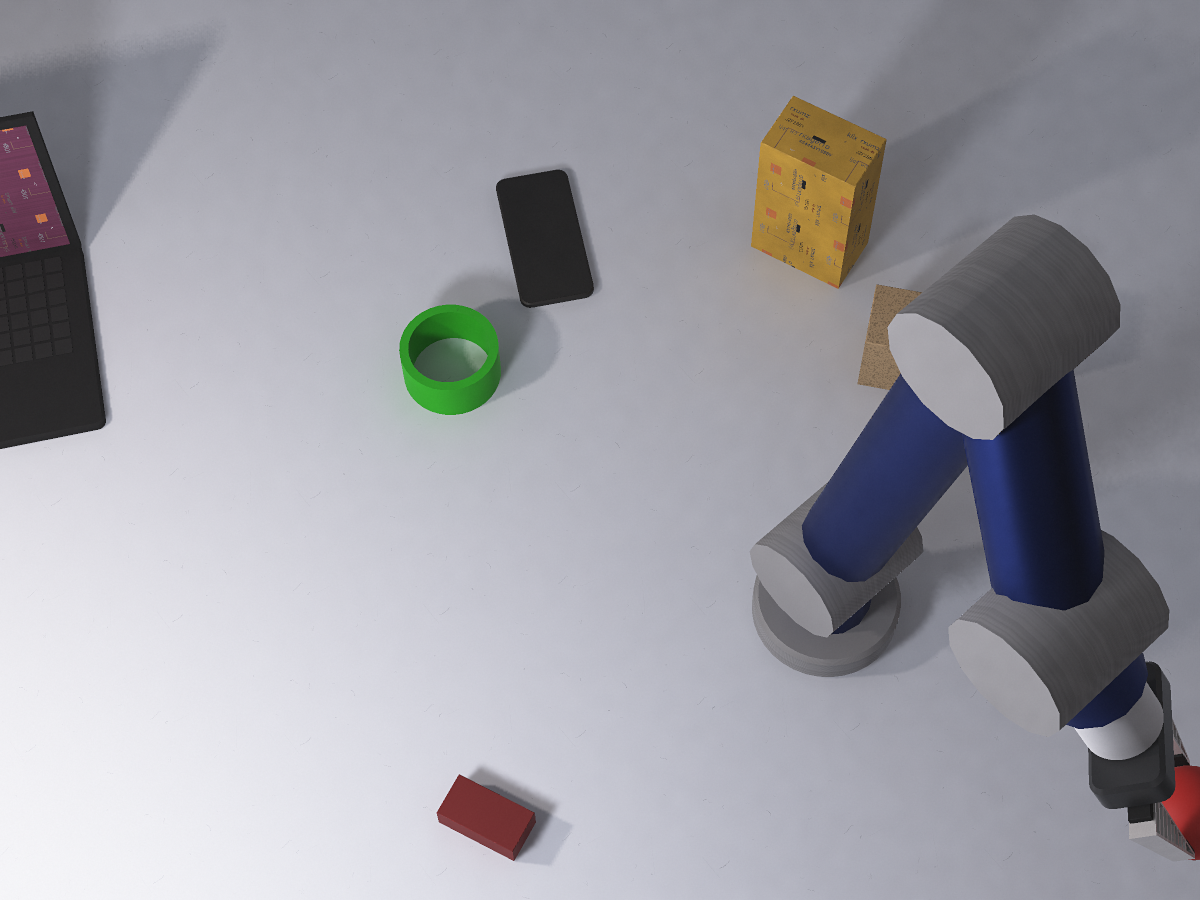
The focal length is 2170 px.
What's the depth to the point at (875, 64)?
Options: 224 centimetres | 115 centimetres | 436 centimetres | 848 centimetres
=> 224 centimetres
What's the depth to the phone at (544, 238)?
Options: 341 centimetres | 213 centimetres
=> 213 centimetres
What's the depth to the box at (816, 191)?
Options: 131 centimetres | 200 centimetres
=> 200 centimetres
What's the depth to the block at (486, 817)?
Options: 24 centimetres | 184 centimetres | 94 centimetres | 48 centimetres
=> 184 centimetres
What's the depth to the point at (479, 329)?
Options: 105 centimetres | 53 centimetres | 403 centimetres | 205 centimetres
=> 205 centimetres
